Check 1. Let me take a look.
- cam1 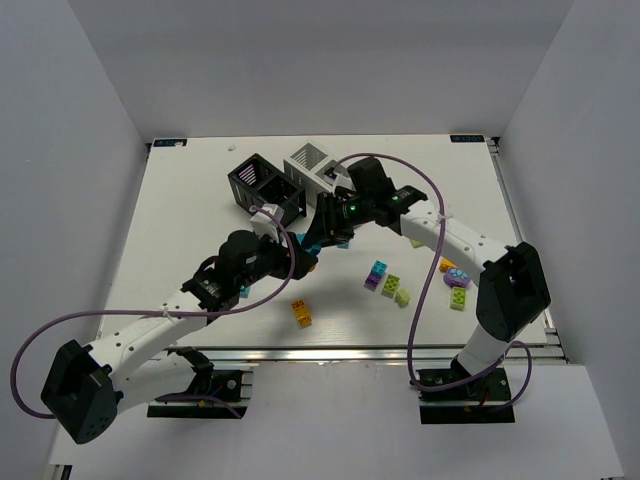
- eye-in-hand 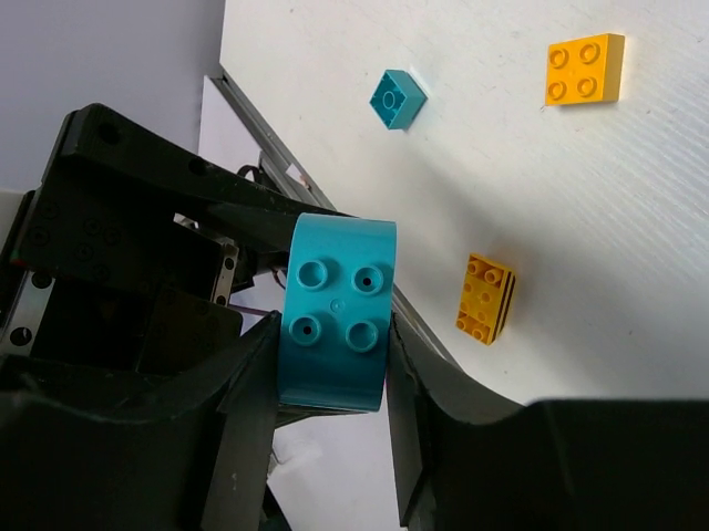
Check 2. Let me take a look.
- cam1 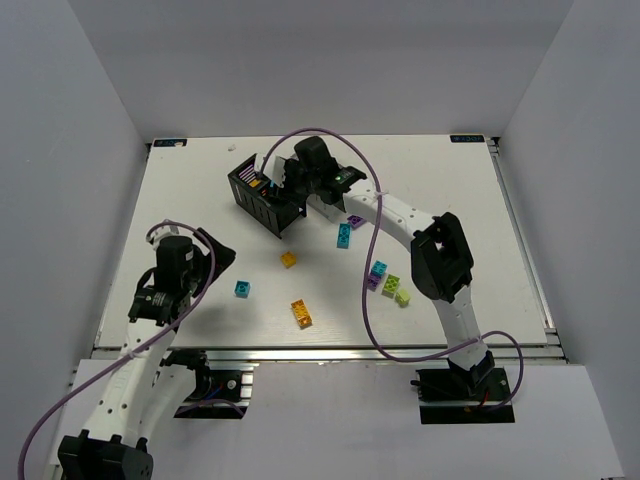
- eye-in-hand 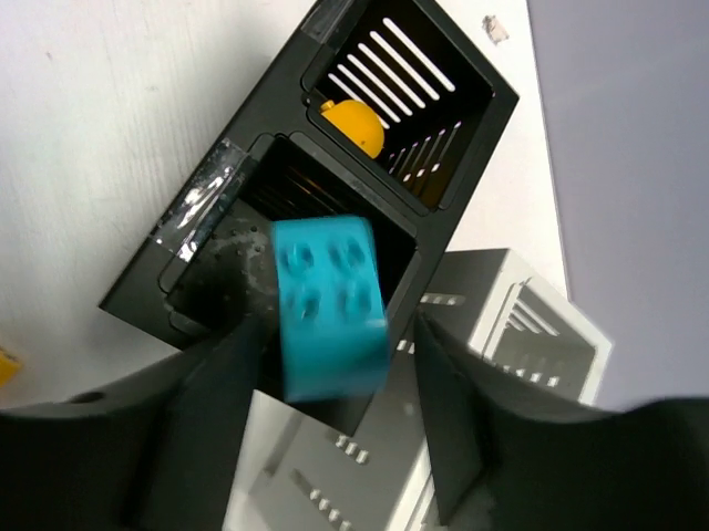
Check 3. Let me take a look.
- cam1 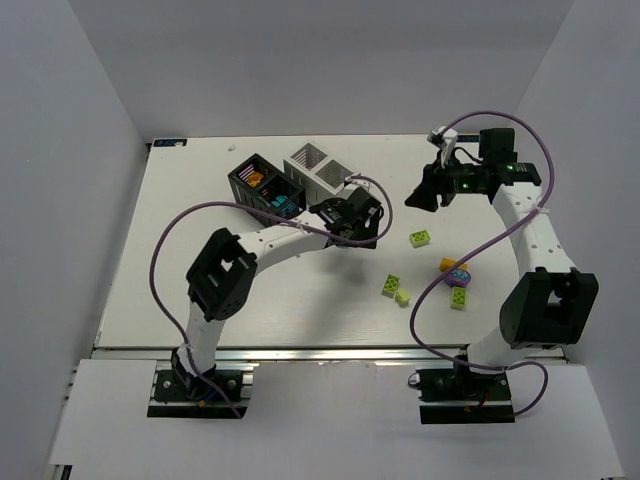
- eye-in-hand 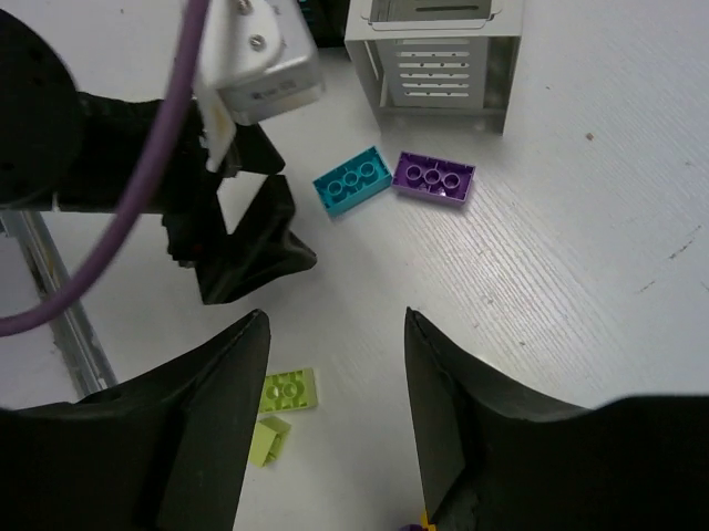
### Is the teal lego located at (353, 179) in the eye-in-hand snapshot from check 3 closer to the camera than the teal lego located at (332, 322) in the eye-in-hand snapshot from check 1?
no

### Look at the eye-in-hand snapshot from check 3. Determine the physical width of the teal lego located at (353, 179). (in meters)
0.04 meters

